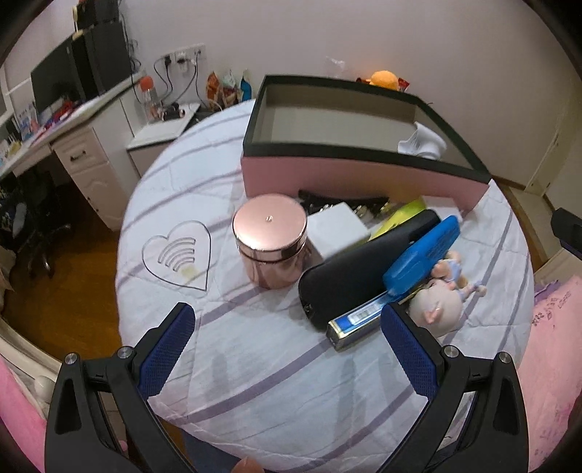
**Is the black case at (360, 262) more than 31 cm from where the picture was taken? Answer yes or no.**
no

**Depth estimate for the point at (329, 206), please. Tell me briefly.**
From the viewpoint of this photo, the point at (329, 206) is 19.2 cm away.

